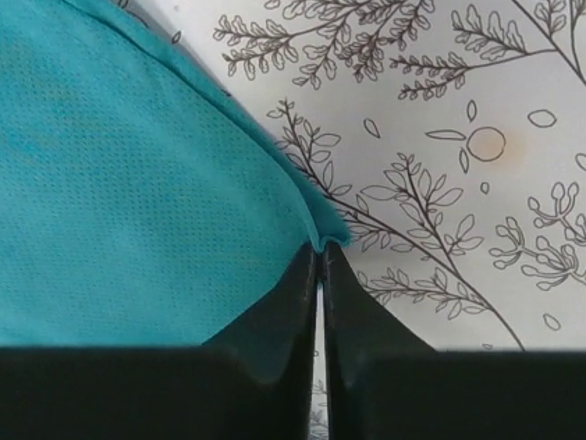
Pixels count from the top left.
Question: Please report the distance between the lens and the teal hem at (60, 151). (in cm) Return JSON.
Answer: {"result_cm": 14}

Question: depth from camera for the point at (109, 60)
(in cm) Return JSON.
Answer: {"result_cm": 13}

Question: Depth estimate for the point at (430, 116), please. (in cm) Return JSON.
Answer: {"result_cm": 13}

Question: Now determine: the point at (476, 237) or the patterned table cover at (547, 53), which is farther from the camera? Return JSON.
Answer: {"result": "point at (476, 237)"}

